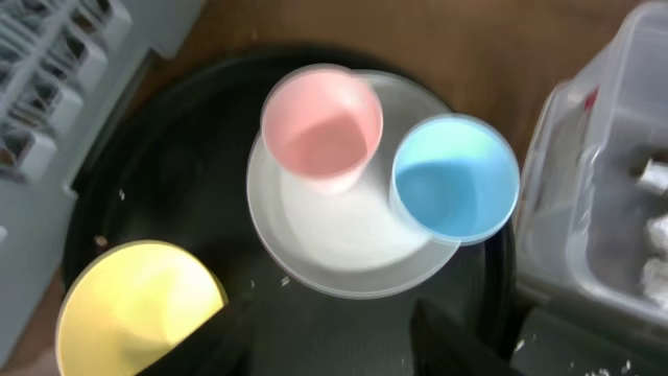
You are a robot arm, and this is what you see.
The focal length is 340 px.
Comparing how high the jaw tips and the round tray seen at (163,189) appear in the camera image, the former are lower.
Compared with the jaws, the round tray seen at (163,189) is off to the left.
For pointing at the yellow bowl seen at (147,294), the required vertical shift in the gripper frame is down.
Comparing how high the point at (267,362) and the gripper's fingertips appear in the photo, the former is lower.
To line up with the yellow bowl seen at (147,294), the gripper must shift left.
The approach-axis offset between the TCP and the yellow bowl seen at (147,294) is 14.2 cm.
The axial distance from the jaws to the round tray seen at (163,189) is 20.4 cm.
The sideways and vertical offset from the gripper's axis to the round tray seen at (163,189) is 15.3 cm to the left and 5.7 cm down.
